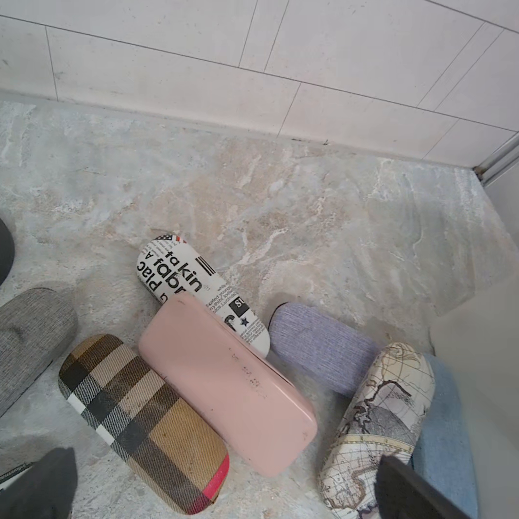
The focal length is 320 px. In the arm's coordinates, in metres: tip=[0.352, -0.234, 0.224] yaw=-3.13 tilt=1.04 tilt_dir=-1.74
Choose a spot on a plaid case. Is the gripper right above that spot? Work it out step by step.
Plaid case: at (143, 420)
Going straight down, the gripper lands at: (158, 473)
Gap right in the image ~ -0.016 m
Gap up in the image ~ 0.033 m
Image right, in the arm's axes = (cos(yaw), sin(yaw)) = (cos(-3.13), sin(-3.13)) = (-1.000, -0.012)
Image up, in the arm's axes = (-sin(yaw), cos(yaw)) = (0.012, -1.000)
Move = gap right * image right + gap up * image up = -0.016 * (-1.000, -0.012) + 0.033 * (0.012, -1.000) = (0.016, -0.033) m
Target = tip + move = (0.352, -0.234) + (0.016, -0.033) = (0.368, -0.267) m
Distance to move = sqrt(0.016**2 + (-0.033)**2) = 0.037 m
Lined up (within 0.02 m)? 0.037 >= 0.02, so no
